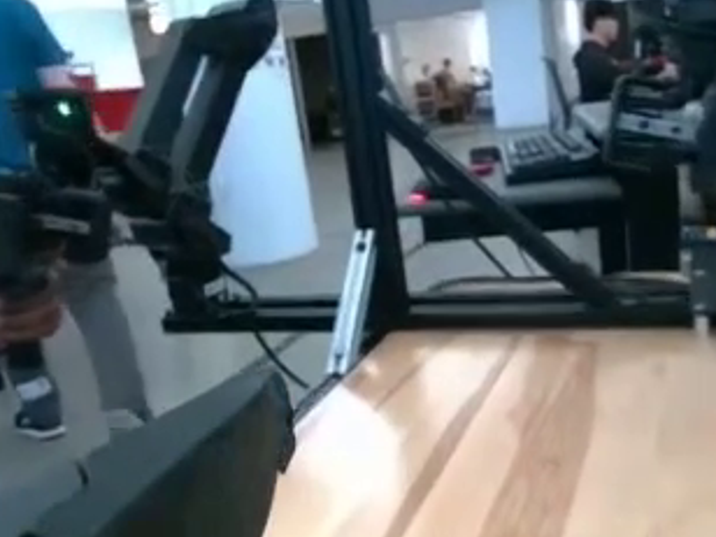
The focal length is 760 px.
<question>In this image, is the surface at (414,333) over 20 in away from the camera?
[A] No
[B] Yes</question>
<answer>B</answer>
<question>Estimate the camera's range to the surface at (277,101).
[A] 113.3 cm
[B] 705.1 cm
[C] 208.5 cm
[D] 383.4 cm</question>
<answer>D</answer>
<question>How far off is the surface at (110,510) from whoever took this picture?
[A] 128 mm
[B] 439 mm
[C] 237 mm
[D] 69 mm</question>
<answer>D</answer>
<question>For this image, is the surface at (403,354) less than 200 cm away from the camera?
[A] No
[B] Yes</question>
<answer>B</answer>
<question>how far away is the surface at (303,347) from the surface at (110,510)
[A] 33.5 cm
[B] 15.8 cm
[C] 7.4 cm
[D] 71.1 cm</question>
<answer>D</answer>
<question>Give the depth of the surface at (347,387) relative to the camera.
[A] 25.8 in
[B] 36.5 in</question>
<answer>A</answer>
